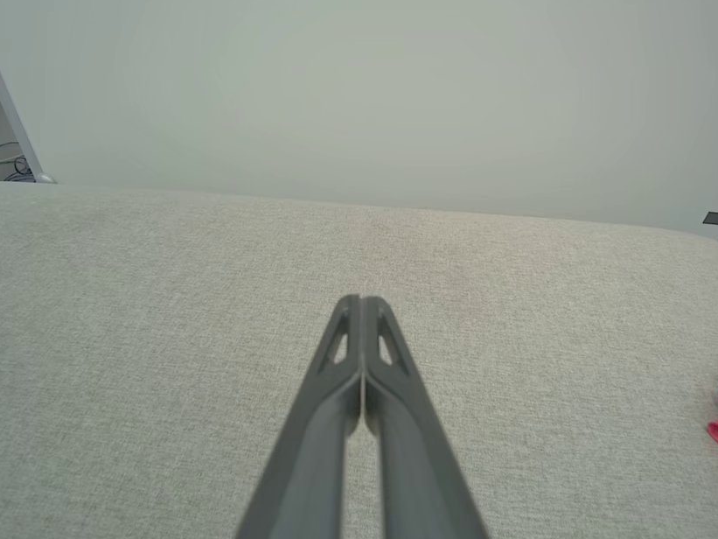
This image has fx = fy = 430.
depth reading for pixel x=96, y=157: 75.2 cm
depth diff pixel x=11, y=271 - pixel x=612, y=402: 8.3 cm
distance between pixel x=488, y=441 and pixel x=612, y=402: 8.8 cm
